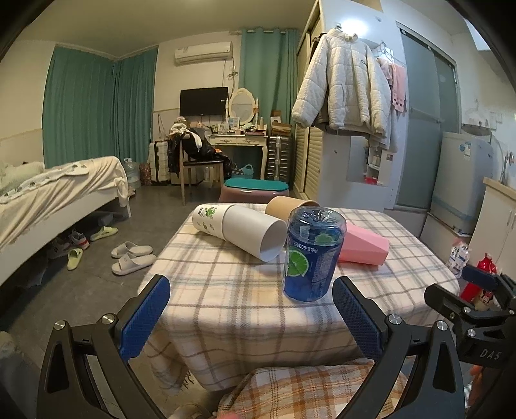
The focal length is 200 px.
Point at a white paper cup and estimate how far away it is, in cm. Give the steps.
Location: (258, 233)
Opposite edges: (246, 250), (261, 212)
Apparent span = sqrt((261 - 246)**2 + (250 - 212)**2) = 41 px
Real span ~ 6.6 cm
Distance = focal length * real span / apparent span = 200 * 6.6 / 41 = 32.2 cm
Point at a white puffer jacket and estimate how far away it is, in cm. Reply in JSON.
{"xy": [342, 66], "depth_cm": 84.2}
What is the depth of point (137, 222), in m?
1.585
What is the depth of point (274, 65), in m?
2.194
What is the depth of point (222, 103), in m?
2.488
